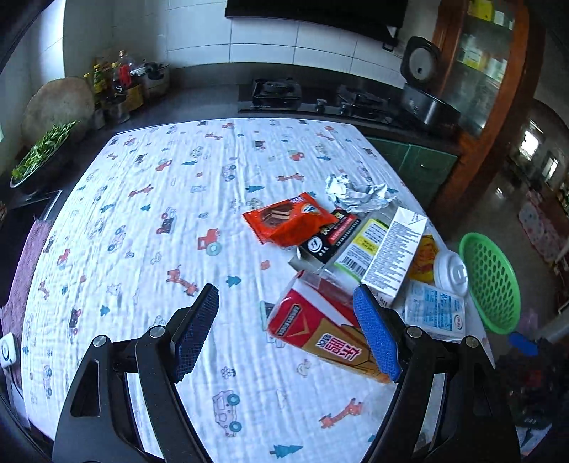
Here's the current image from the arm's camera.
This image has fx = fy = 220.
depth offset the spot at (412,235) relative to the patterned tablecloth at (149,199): -10.9 cm
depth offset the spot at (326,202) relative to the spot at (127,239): 9.8 cm
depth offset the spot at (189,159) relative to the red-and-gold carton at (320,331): 24.2 cm
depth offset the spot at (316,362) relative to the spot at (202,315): 11.2 cm
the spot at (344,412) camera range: 16.6 cm
